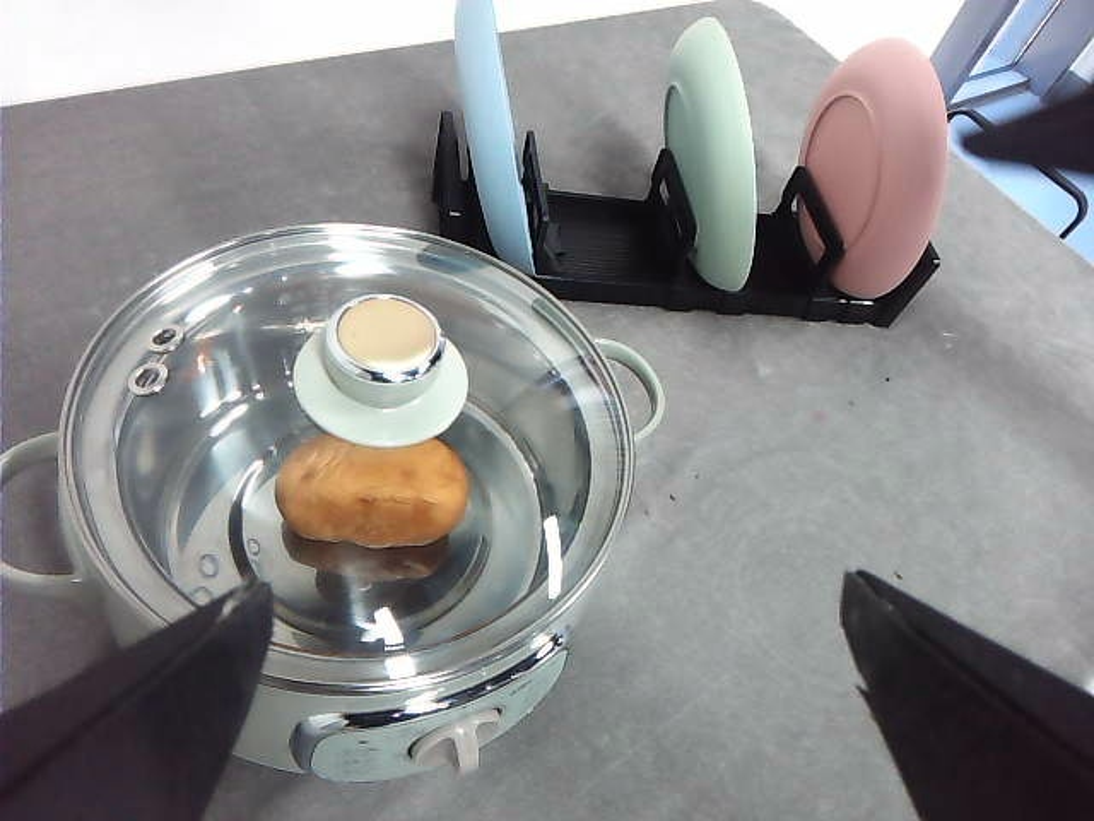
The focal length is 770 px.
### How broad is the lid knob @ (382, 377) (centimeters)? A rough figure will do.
6 cm.

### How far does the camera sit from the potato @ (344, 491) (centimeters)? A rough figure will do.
37 cm.

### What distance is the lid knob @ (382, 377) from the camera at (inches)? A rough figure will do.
12 in.

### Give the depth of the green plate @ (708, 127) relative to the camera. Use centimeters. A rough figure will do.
51 cm.

